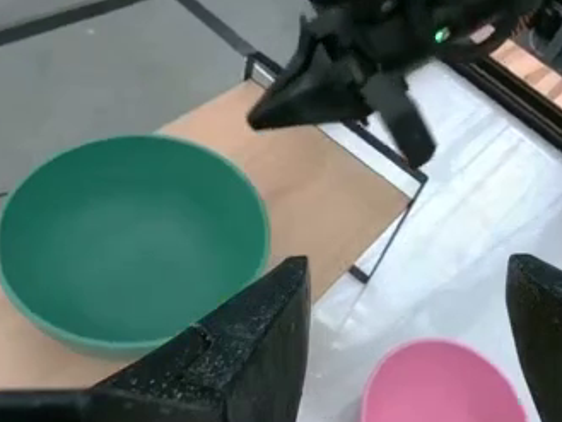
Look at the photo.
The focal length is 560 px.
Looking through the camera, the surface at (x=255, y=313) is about 80 mm away.
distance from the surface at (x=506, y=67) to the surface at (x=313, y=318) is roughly 599 mm
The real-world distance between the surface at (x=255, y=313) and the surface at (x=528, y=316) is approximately 47 mm.
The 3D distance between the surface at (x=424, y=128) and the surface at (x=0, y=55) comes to 1935 mm.
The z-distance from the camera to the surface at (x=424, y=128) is 304 mm.
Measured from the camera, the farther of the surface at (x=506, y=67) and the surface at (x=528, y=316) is the surface at (x=506, y=67).
